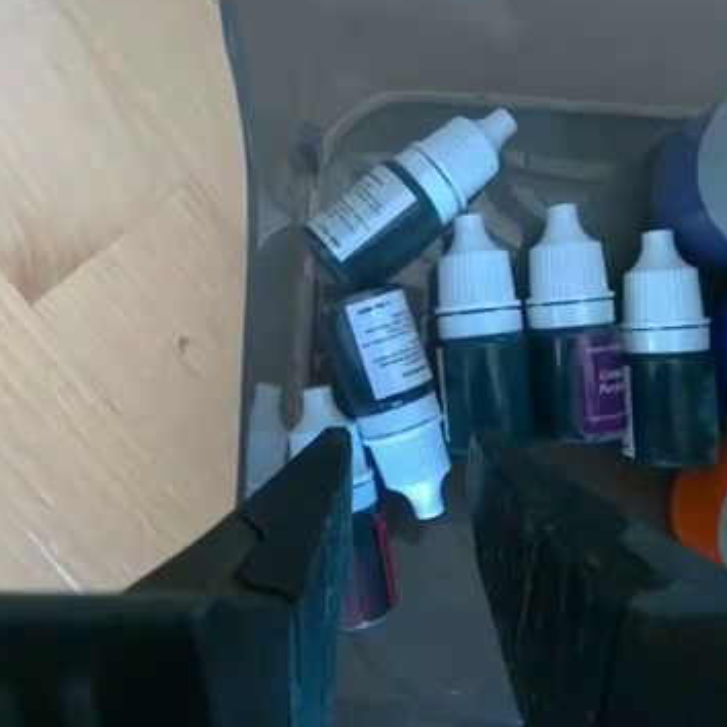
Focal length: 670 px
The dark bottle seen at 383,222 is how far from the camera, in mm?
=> Close to 129 millimeters.
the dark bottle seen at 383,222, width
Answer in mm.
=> 16 millimeters wide.
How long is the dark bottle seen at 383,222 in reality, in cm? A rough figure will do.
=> My estimate is 5 centimeters.
